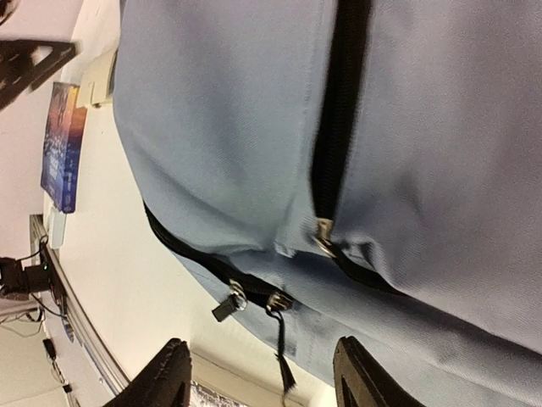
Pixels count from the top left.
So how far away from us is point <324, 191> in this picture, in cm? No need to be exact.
About 14 centimeters.
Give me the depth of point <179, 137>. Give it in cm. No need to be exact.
About 18 centimeters.
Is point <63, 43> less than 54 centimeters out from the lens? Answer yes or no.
Yes.
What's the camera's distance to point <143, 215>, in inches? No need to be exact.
About 11 inches.
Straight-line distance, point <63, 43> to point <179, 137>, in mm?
About 212 millimeters.
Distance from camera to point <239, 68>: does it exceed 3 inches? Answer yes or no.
Yes.
